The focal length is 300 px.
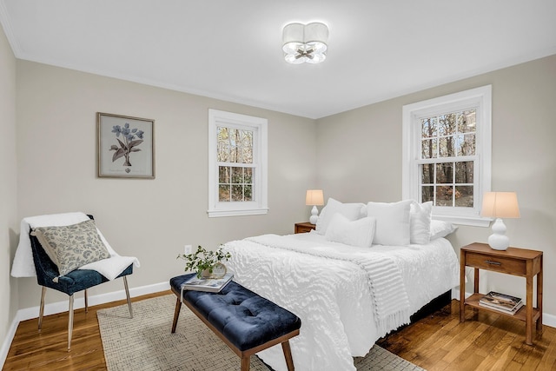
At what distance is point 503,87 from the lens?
2.98 meters

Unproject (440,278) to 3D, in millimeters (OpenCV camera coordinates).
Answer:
(1518, 871, 2805)

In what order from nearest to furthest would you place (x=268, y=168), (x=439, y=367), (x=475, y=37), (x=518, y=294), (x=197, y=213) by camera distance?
1. (x=439, y=367)
2. (x=475, y=37)
3. (x=518, y=294)
4. (x=197, y=213)
5. (x=268, y=168)

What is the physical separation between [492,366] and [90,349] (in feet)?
9.50

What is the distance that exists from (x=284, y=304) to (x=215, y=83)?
263 centimetres

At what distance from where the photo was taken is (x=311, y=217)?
439cm

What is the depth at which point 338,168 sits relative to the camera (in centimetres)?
467

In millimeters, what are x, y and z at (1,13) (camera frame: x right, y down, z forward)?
(-1927, -1198, 2084)

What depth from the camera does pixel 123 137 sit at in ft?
10.7

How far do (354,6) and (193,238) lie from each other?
9.83ft

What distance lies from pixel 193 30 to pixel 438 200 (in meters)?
3.21

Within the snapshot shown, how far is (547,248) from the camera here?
2.71 meters

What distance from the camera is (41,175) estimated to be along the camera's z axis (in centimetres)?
282

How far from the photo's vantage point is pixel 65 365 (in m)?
2.06

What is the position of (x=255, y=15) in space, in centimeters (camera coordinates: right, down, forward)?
(-16, -121, 213)

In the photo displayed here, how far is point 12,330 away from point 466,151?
4.65m

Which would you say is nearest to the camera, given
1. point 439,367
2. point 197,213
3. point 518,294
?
point 439,367

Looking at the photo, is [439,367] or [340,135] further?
[340,135]

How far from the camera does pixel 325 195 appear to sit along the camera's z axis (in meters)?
4.89

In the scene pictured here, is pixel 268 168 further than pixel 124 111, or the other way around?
pixel 268 168

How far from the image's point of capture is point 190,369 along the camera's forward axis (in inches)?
78.7

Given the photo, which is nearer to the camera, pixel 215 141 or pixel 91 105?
pixel 91 105

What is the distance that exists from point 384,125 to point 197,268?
10.0ft
